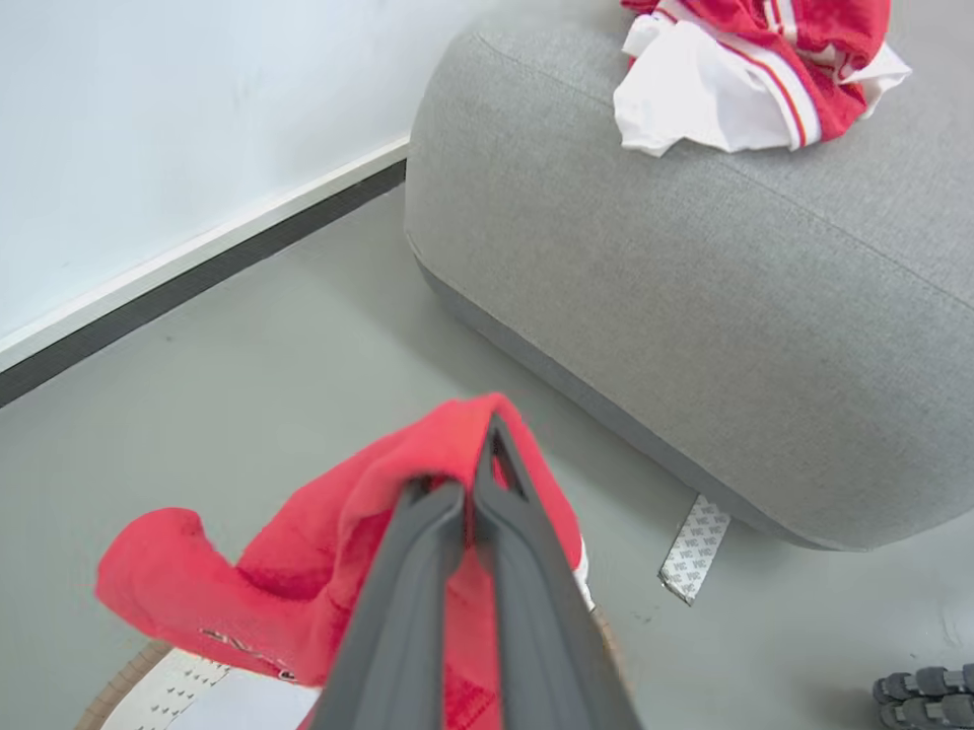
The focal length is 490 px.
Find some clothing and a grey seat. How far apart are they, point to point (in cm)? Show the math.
Clothing: at (761, 74), depth ≈ 28.5 cm
Grey seat: at (815, 312), depth ≈ 30.9 cm
Gap in the image plane ≈ 14.7 cm
Depth gap = 30.9 - 28.5 = 2.4 cm
Straight-line distance = sqrt(gap in the image plane^2 + depth gap^2) = sqrt(14.7^2 + 2.4^2) = 14.9 cm
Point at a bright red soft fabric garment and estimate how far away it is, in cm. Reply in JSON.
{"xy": [810, 39], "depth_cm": 27.6}
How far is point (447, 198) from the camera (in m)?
0.442
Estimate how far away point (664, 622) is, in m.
0.464
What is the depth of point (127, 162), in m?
0.461
